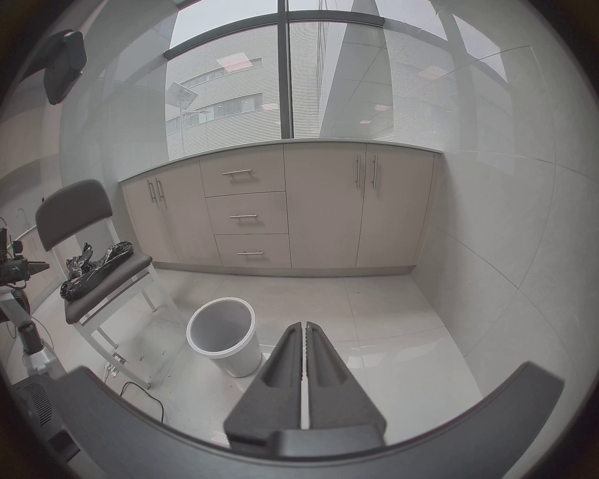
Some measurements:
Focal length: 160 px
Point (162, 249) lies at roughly 972 millimeters from the camera.
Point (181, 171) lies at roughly 729 millimeters from the camera.
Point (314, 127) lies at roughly 1029 millimeters from the camera.
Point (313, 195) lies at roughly 754 millimeters from the camera.
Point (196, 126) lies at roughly 1052 millimeters from the camera.
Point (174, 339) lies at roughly 585 millimeters from the camera.
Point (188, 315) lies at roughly 738 millimeters from the camera.
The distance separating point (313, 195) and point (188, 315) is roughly 929 millimeters.
